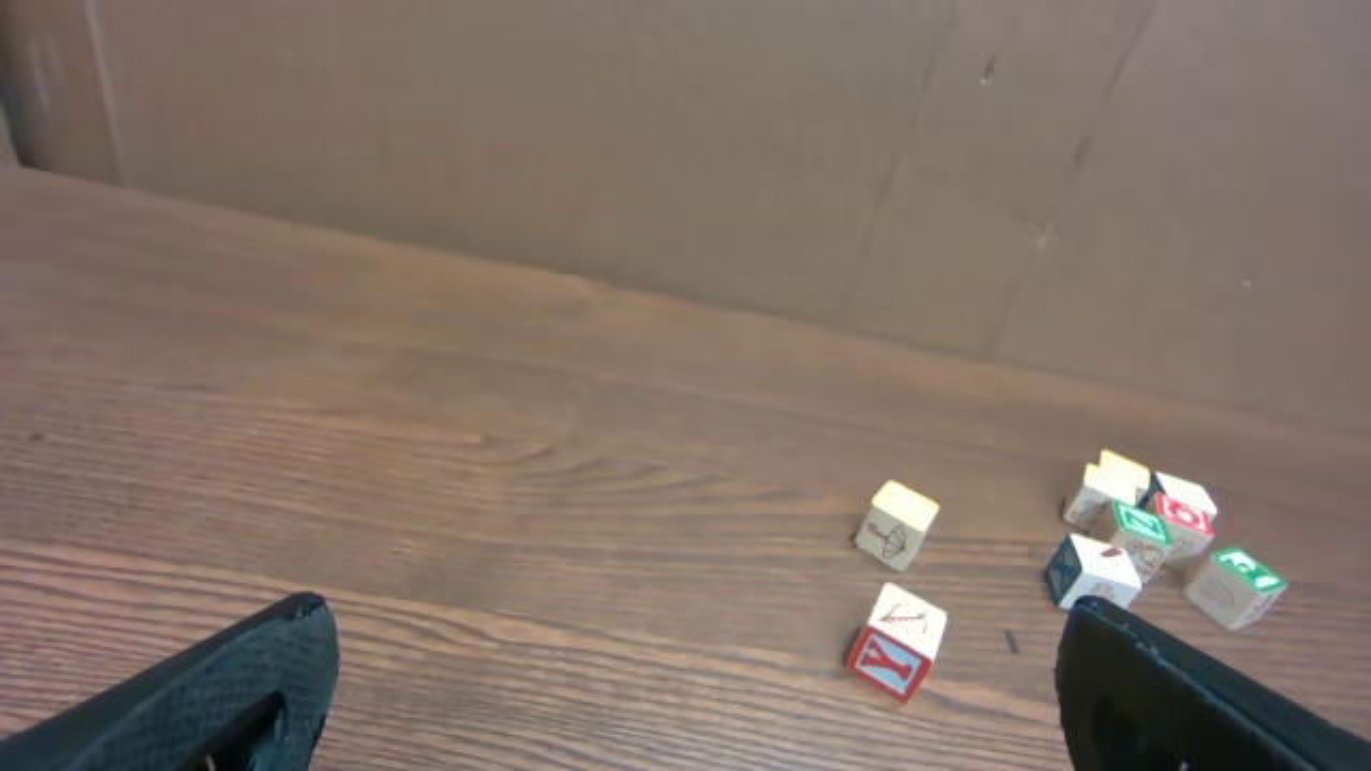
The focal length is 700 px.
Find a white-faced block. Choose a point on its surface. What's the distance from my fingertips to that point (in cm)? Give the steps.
Where the fingertips would meet: pixel (681, 633), depth ~ 9.5 cm
White-faced block: pixel (1234, 587), depth ~ 37.0 cm
Ahead = object depth - fingertip depth = 37.0 - 9.5 = 27.5 cm
Right of the fingertips ~ 29.5 cm
Down from the fingertips ~ 7.4 cm
Distance = sqrt(ahead**2 + right**2 + down**2) = sqrt(27.5**2 + 29.5**2 + 7.4**2) = 41.0 cm
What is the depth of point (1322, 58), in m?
0.51
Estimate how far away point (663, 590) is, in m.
0.32
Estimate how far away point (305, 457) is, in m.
0.34
